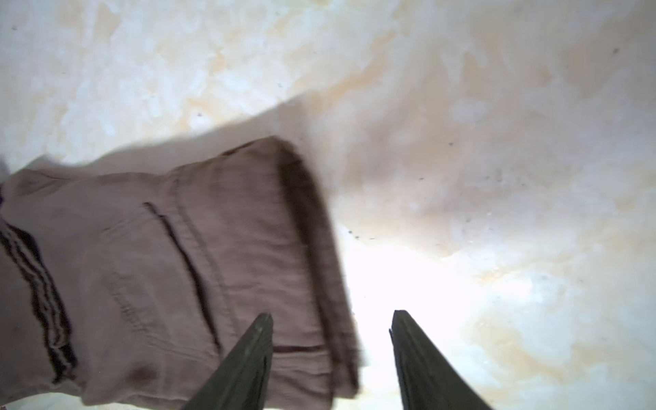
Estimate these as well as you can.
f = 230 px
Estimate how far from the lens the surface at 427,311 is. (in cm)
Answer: 14.2 cm
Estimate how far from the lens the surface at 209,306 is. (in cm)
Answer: 17.1 cm
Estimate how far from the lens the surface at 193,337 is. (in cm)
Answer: 18.5 cm
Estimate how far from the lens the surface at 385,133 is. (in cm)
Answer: 13.5 cm
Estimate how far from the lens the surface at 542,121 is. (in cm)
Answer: 11.1 cm
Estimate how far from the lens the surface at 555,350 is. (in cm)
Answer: 12.2 cm
